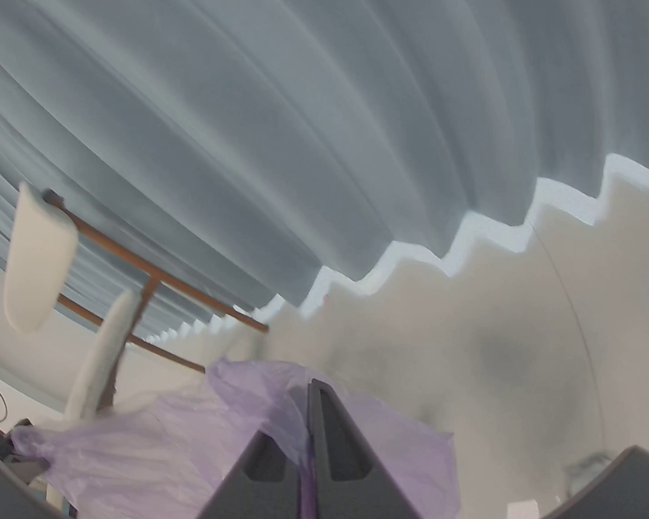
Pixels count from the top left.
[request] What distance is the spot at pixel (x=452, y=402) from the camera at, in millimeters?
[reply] around 324mm
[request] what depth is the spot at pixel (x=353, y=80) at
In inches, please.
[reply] around 10.2in
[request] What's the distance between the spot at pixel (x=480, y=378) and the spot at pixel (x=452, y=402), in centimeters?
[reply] around 6.0cm
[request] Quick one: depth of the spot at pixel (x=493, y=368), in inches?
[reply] around 12.2in
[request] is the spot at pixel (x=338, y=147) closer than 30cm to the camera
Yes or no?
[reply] no
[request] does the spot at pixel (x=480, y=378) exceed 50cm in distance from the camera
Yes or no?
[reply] no
